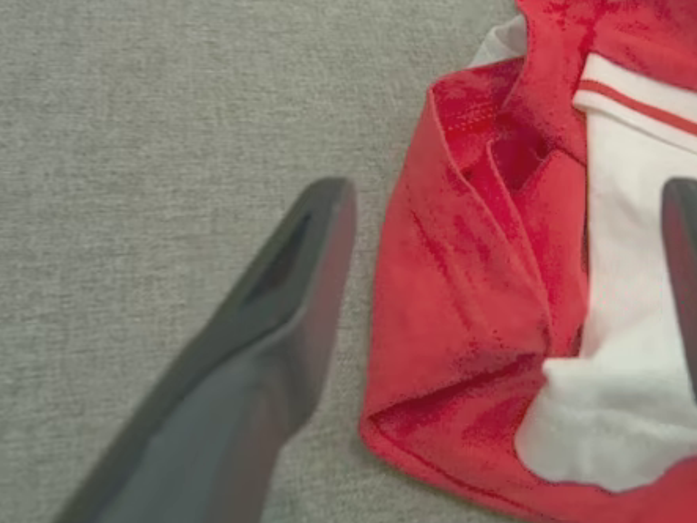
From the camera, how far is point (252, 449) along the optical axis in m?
0.081

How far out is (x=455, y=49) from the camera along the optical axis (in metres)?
0.247

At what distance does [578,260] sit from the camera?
16.6 cm

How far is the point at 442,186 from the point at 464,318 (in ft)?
0.112

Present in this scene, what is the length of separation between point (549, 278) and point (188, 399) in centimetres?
10.5

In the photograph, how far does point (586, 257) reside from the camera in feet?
0.562

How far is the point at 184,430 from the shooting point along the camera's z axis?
0.251 feet

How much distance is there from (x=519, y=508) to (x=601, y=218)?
0.065 metres

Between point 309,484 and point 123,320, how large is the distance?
0.172 ft

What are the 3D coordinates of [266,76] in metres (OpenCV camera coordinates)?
(-0.023, -0.053, 0.225)

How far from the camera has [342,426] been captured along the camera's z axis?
6.76 inches

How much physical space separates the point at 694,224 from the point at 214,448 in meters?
0.061

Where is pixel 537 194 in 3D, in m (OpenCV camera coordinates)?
(0.044, -0.015, 0.177)

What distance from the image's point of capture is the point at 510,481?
164 mm

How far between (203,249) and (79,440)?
48mm

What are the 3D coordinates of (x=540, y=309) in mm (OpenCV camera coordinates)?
(39, 10, 154)

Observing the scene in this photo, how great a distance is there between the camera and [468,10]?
0.261 metres

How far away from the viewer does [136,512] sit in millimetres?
71
